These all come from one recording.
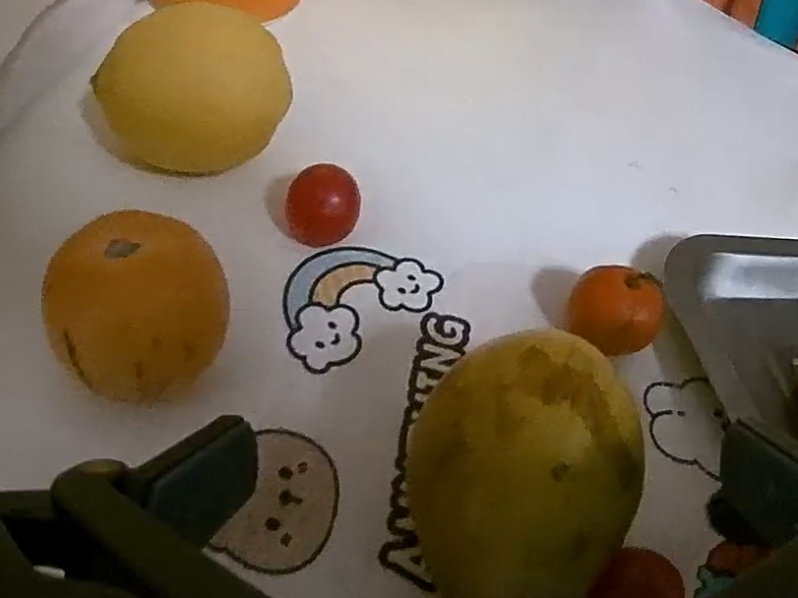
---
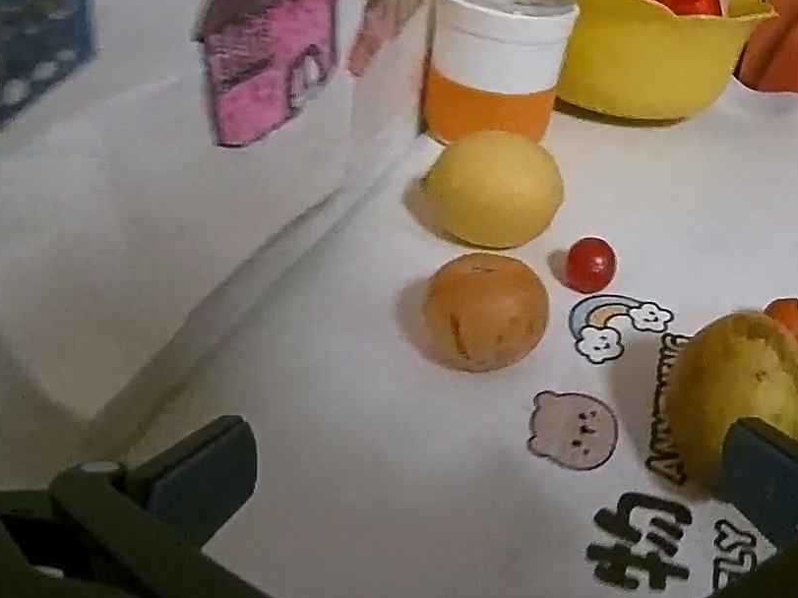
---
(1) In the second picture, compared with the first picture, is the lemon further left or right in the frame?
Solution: right
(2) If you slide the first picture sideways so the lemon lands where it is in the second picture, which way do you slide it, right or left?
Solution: right
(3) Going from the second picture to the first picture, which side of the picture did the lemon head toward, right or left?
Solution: left
